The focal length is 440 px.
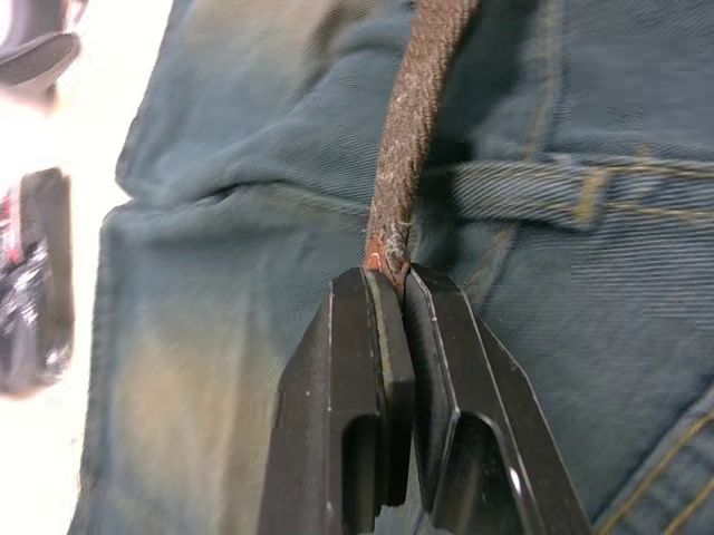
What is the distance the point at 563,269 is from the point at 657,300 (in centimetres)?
1.9

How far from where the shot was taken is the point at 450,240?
0.113m

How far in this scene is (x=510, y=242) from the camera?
106 mm

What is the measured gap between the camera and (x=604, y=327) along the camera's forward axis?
0.312 feet

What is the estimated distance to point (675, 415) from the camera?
0.089 m

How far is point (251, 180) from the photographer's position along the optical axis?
0.501 feet

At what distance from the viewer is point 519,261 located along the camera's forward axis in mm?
105

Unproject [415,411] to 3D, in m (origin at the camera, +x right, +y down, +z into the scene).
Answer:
(0.009, 0.023, 0.069)

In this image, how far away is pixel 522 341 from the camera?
10.4cm

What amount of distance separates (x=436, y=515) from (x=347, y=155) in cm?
9.6

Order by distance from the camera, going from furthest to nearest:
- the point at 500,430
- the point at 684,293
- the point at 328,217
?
the point at 328,217
the point at 684,293
the point at 500,430

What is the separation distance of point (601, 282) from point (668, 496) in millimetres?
46

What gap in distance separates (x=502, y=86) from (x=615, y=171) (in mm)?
37

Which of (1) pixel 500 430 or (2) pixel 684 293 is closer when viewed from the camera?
(1) pixel 500 430

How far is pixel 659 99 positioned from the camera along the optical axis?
10.1 centimetres

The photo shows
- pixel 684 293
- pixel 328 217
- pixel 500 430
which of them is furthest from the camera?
pixel 328 217

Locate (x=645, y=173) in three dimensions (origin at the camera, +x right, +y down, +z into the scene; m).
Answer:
(0.062, -0.020, 0.093)

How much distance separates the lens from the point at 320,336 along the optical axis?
6.8 centimetres

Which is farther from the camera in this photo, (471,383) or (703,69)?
(703,69)

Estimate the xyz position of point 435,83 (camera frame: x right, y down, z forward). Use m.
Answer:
(0.017, -0.039, 0.092)

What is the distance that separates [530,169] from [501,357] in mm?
55

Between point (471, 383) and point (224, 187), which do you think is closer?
point (471, 383)

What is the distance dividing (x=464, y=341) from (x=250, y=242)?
108 millimetres
